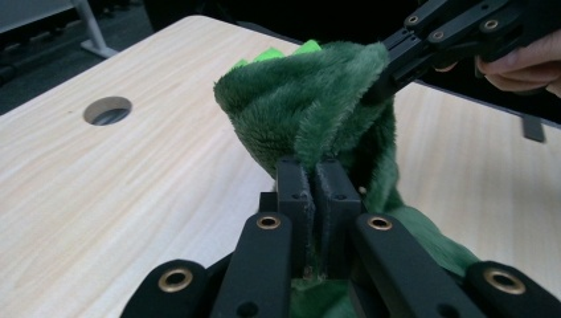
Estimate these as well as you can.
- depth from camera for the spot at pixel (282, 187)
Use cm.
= 8.3
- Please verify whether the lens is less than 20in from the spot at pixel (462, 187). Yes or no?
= Yes
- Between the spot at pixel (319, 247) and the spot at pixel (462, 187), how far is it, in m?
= 0.255
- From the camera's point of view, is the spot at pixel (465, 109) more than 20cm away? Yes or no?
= Yes
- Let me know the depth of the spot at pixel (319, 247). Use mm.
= 82
